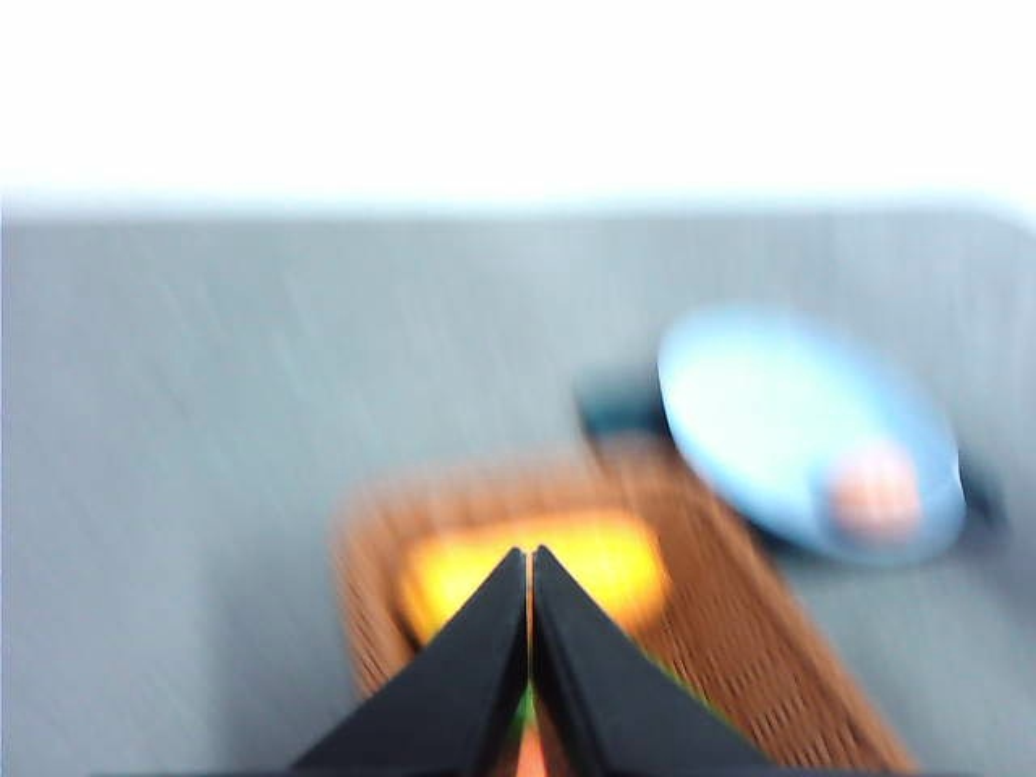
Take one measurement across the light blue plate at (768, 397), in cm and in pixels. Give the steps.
True size ~ 22.8 cm
Edges: (659, 359), (962, 517)
Size in pixels = sqrt((962 - 659)**2 + (517 - 359)**2) = 342 px
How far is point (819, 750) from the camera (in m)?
0.309
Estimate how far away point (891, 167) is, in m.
0.963
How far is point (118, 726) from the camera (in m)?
0.311
